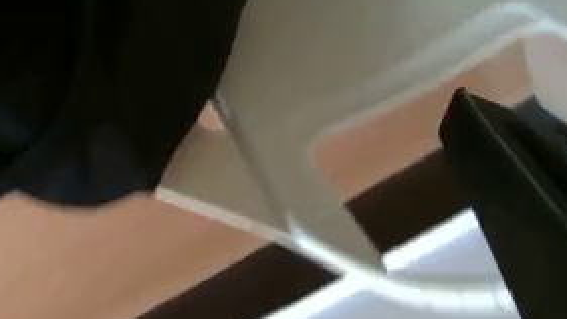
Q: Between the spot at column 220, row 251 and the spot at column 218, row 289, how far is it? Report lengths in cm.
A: About 4.2 cm, straight-line.
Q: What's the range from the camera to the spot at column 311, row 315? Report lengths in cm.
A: Estimated at 62.9 cm.
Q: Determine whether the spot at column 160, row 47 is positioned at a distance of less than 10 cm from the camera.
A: No.
